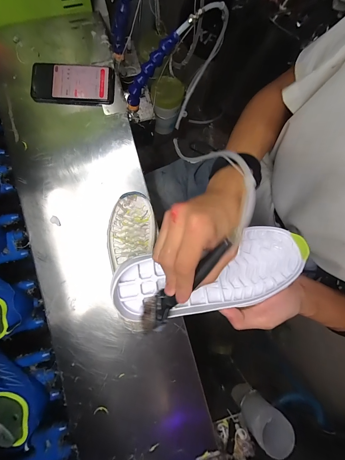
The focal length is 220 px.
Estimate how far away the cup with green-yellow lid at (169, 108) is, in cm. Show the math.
Opposite edges: (172, 76), (156, 132)
Physical size ~ 14.4 cm
Size in pixels = sqrt((172 - 156)**2 + (132 - 76)**2) = 58 px
Distance from the camera = focal length * physical size / size in pixels = 220 * 14.4 / 58 = 54.6 cm
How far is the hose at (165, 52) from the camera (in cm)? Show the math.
Opposite edges: (196, 12), (130, 112)
Physical size ~ 20.6 cm
Size in pixels = sqrt((196 - 130)**2 + (112 - 12)**2) = 120 px
Distance from the camera = focal length * physical size / size in pixels = 220 * 20.6 / 120 = 37.8 cm
